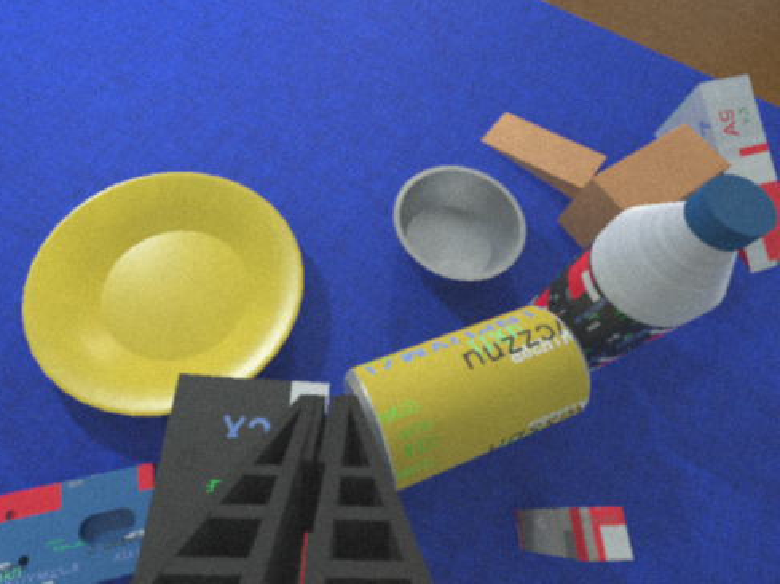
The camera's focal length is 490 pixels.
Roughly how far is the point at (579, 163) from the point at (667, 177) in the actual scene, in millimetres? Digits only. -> 68
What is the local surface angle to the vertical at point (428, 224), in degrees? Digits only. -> 90
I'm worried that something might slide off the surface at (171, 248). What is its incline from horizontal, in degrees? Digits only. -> 0
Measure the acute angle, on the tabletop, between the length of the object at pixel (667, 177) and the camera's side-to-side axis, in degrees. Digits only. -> 35
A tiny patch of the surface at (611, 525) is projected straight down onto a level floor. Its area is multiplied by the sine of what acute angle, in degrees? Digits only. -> 90
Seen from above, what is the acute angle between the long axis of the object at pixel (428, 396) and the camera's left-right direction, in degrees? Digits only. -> 22
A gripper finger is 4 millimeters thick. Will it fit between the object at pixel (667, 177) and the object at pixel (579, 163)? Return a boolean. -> true
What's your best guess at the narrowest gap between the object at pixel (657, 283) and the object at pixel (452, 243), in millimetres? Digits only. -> 25
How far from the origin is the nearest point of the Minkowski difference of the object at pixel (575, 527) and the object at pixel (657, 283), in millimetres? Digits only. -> 84
